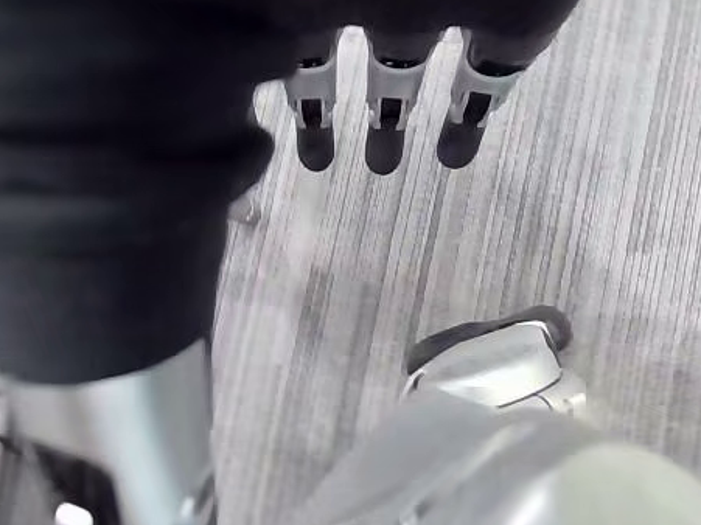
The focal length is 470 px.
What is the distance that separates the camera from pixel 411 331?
0.63m

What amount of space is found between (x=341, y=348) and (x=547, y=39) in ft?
1.89

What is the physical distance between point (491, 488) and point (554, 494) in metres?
0.02

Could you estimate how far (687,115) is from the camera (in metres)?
0.58

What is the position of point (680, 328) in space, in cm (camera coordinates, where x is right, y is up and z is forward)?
(36.7, -7.3, 56.2)

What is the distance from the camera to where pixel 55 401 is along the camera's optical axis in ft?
0.26

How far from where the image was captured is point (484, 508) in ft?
0.61

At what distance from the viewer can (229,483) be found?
0.66 m

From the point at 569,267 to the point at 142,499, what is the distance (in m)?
0.59

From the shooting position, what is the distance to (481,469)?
20.1 cm

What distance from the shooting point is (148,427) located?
3.34 inches

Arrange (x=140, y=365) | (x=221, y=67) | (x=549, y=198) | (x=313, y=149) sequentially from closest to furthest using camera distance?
(x=221, y=67)
(x=140, y=365)
(x=313, y=149)
(x=549, y=198)

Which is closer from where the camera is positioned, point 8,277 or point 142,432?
point 8,277

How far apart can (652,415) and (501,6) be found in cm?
61.9

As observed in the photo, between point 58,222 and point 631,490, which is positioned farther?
point 631,490

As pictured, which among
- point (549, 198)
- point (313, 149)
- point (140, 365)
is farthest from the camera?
point (549, 198)

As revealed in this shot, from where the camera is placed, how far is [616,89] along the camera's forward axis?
60.2 centimetres

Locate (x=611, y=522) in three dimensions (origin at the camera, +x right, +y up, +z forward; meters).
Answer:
(0.093, -0.093, 0.180)

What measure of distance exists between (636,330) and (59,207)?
2.085 feet

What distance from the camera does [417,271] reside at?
0.64 m

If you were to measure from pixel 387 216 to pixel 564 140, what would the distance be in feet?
0.78

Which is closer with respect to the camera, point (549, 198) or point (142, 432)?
point (142, 432)

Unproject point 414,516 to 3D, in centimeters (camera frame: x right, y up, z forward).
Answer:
(2.6, -10.4, 19.9)
